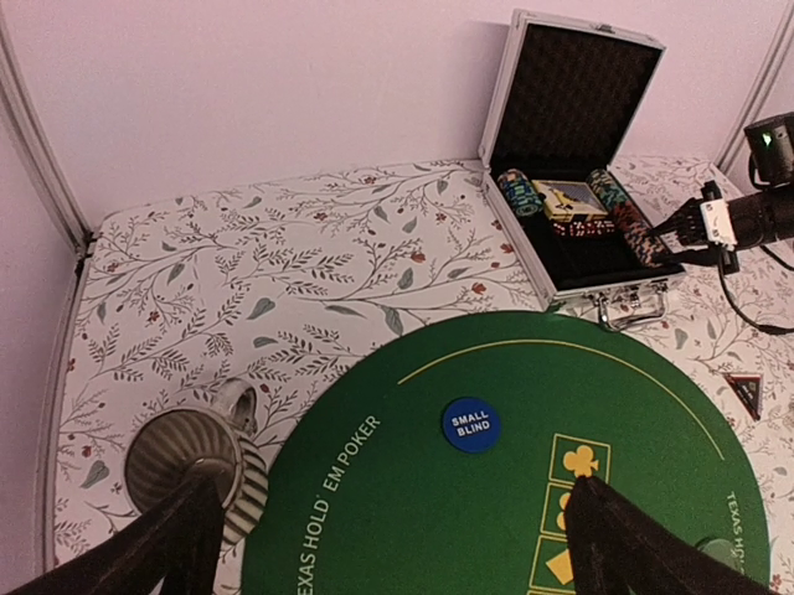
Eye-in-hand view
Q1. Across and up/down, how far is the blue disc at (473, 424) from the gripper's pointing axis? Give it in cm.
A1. The gripper should go 6.5 centimeters right and 15.5 centimeters down.

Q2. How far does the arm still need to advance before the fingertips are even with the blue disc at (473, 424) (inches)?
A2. About 7.5 inches along the axis.

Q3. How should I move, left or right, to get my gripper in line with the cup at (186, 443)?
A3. That's left.

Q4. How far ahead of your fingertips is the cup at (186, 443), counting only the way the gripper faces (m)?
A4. About 0.134 meters, forward only.

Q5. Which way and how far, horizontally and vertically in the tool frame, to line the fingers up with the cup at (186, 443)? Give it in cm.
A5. The alignment correction needed for the cup at (186, 443) in the gripper frame is 15.2 centimeters left and 12.9 centimeters down.

